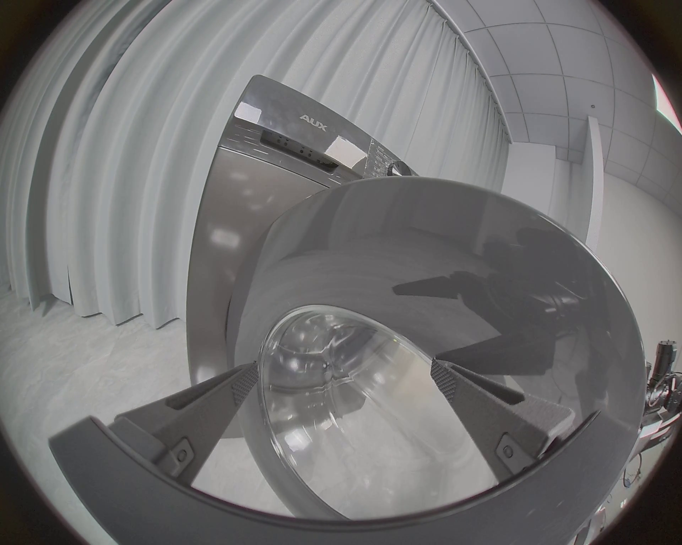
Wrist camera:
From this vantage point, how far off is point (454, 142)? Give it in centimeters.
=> 112.4 centimeters
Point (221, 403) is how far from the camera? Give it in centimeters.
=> 6.0 centimeters
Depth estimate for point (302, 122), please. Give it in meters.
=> 0.217 meters
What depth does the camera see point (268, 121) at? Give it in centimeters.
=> 19.3 centimeters
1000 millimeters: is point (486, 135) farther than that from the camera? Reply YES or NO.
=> YES
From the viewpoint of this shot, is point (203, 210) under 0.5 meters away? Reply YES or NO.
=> YES
